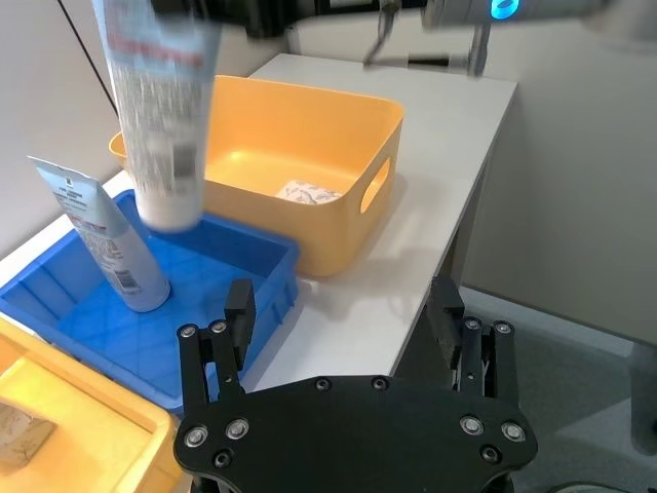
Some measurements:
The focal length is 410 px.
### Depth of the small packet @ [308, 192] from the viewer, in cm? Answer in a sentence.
In this image, the depth of the small packet @ [308, 192] is roughly 53.7 centimetres.

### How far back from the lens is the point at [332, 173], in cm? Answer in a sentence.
As far as I can tell, the point at [332, 173] is 56.4 centimetres from the camera.

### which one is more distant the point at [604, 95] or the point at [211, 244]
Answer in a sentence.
Comparing the point at [211, 244] and the point at [604, 95], the more distant object is the point at [604, 95].

